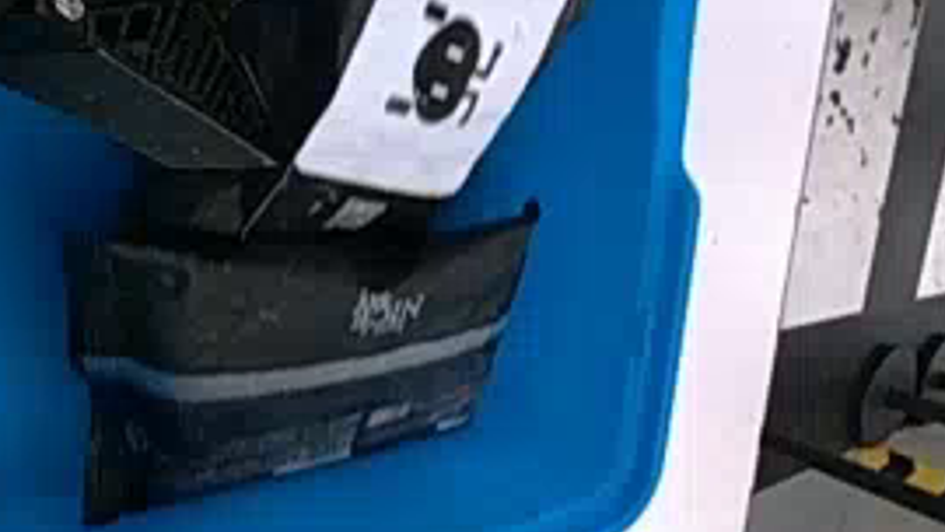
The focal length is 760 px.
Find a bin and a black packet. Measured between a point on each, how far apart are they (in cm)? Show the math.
Bin: pixel (456, 512), depth: about 24.1 cm
Black packet: pixel (278, 358), depth: about 19.7 cm
Difference across the image: about 6.3 cm
Depth difference = 24.1 - 19.7 = 4.4 cm
Straight-line distance = sqrt(difference across the image^2 + depth difference^2) = sqrt(6.3^2 + 4.4^2) = 7.7 cm
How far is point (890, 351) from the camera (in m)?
2.263
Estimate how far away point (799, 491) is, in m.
2.181
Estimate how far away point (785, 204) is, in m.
0.398
